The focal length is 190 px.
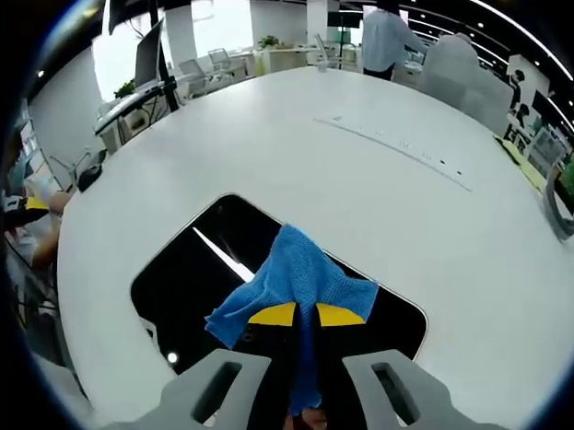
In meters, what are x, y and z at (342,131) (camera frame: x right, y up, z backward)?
(0.094, 0.145, -0.303)

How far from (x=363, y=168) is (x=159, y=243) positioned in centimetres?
26.7

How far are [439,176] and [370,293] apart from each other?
231 mm

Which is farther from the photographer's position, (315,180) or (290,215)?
(315,180)

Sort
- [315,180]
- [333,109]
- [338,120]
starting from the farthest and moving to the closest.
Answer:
1. [333,109]
2. [338,120]
3. [315,180]

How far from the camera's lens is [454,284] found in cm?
12.9

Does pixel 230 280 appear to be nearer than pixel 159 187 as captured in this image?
Yes

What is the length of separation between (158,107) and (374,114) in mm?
1026

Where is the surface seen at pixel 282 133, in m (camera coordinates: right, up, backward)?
(-0.009, 0.138, -0.307)

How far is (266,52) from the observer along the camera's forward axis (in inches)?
111.15

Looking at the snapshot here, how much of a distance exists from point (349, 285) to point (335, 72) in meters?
0.921

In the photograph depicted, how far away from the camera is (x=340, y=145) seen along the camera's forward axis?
0.274 metres

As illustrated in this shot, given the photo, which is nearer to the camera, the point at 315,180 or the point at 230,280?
the point at 230,280

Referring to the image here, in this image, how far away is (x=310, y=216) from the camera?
19.4cm

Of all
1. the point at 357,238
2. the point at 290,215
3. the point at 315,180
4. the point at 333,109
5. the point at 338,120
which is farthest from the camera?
the point at 333,109

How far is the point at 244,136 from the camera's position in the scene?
310mm

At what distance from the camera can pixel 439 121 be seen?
368mm

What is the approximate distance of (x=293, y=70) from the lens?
72.7 cm

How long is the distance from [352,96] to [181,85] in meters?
2.381

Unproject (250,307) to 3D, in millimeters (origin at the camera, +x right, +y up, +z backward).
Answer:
(-24, -59, -114)

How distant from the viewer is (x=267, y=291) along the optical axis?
4.60 inches

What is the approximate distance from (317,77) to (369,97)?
270 millimetres

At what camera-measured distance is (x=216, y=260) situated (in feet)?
0.546
